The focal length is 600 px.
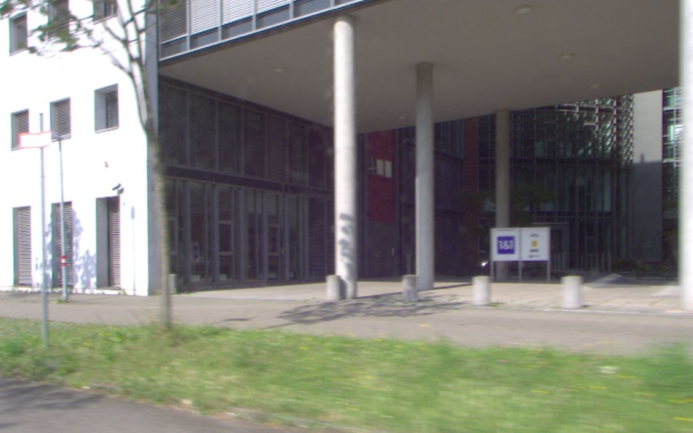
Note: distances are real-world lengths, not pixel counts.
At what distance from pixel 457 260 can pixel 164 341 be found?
33335 millimetres

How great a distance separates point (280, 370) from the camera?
6.72m

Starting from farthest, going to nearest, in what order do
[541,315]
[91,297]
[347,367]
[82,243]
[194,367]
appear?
[82,243] → [91,297] → [541,315] → [194,367] → [347,367]

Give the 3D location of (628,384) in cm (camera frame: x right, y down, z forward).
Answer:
(258, 148, 536)

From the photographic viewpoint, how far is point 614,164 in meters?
41.5

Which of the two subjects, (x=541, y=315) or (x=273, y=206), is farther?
(x=273, y=206)

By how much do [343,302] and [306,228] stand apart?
40.8 ft

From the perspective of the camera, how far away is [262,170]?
2495cm

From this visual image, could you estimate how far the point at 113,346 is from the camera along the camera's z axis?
8.46 metres

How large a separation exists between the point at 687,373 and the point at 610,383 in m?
0.63

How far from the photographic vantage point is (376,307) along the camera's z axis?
43.6 ft

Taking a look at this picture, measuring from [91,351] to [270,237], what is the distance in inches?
755

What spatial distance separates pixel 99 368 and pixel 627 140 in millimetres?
42355

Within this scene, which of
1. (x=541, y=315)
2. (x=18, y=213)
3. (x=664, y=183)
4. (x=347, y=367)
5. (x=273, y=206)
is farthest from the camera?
(x=664, y=183)

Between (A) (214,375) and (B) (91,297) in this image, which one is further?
(B) (91,297)

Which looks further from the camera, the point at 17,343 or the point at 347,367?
the point at 17,343

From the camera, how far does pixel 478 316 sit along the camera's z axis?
36.5 feet

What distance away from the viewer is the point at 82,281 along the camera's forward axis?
20.7m

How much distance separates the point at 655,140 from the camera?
136 feet

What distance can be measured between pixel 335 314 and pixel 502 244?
41.5 feet

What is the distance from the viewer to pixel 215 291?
2077 cm

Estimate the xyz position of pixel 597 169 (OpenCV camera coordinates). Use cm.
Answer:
(1701, -302, 4097)

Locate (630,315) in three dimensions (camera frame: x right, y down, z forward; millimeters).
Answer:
(5115, 1718, 10657)
